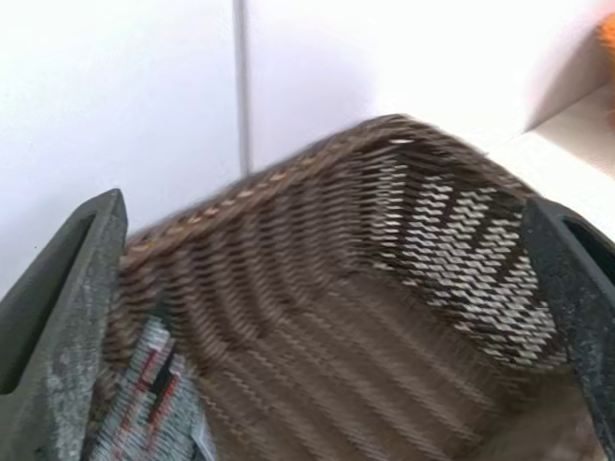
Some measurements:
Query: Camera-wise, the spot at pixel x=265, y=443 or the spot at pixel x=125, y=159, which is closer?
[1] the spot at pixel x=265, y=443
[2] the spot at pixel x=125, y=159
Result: [2]
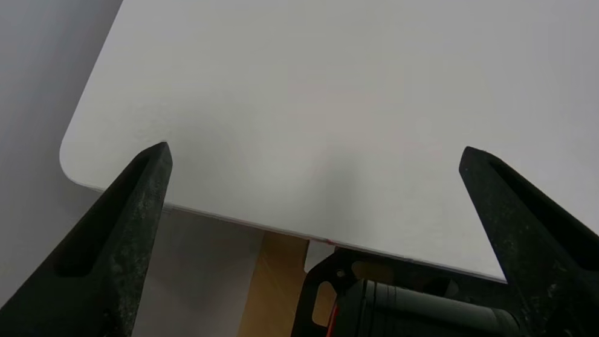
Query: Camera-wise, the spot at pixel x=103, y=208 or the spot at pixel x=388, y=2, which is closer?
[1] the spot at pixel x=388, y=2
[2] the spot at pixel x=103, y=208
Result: [2]
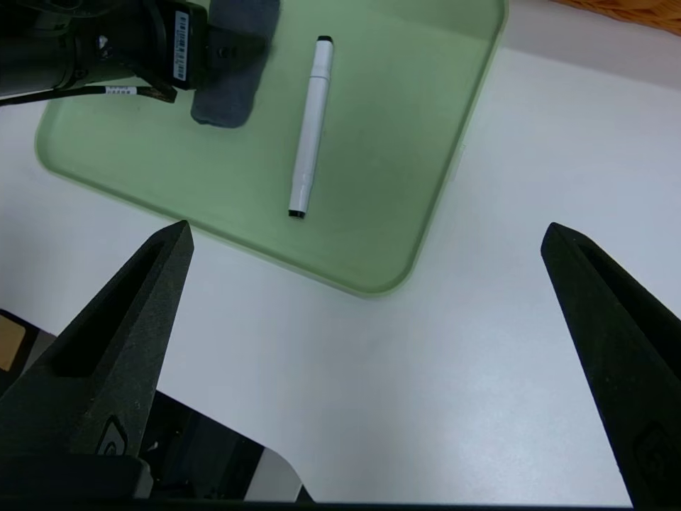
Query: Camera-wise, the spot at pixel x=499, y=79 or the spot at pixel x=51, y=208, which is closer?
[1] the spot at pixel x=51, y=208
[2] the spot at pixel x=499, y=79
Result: [2]
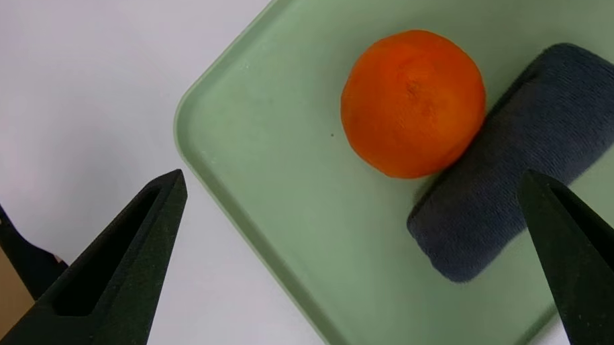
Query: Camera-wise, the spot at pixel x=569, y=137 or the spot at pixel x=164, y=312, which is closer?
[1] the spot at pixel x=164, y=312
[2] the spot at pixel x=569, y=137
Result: [2]
